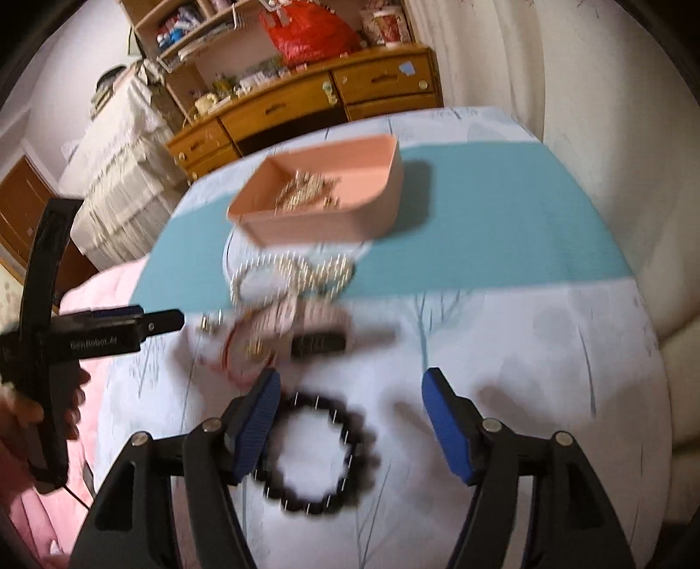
quick check: the point at (572,375) or the point at (439,164) closer to cam?
Options: the point at (439,164) | the point at (572,375)
Answer:
the point at (572,375)
Given 20 cm, is the point at (418,479) nearer the camera than that?
Options: Yes | No
Answer:
Yes
Quick check: how far is the point at (330,203) from the point at (387,218)?
Options: 4.3 cm | 8.7 cm
Answer:
8.7 cm
Depth reading at the point at (330,203)?
Options: 18.1 cm | 27.8 cm
Answer:
27.8 cm
Give the 3D distance separating the point at (439,164) and the point at (227,357).
Options: 55.8 cm | 8.8 cm | 16.3 cm | 30.1 cm
Answer:
30.1 cm
Is the gap between the camera and the point at (180,307) smaller than 20 cm?
Options: No | Yes
Answer:
No
Kindly provide the distance between the point at (572,375) and the point at (180,307).
Options: 170.4 cm | 81.1 cm | 38.6 cm
Answer:
38.6 cm
Camera distance of the point at (387,218)?
Options: 22.0 cm | 71.3 cm | 128.4 cm | 39.6 cm
Answer:
22.0 cm
